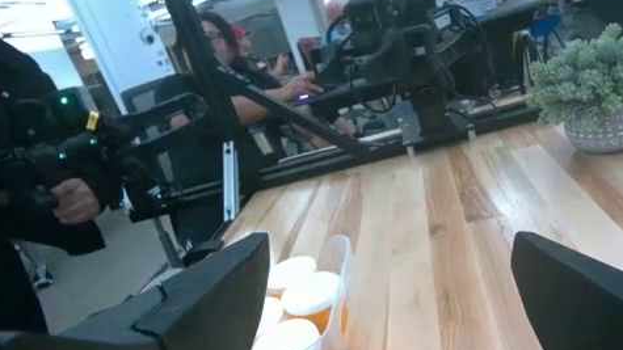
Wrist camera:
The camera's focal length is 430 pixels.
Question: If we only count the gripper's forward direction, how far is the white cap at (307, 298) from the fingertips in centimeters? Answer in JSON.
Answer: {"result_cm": 15.8}

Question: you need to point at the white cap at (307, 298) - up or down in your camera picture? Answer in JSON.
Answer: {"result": "down"}

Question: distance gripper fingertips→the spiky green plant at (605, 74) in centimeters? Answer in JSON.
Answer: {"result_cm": 44.9}

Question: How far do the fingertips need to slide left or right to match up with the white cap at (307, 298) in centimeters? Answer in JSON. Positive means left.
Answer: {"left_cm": 4.3}

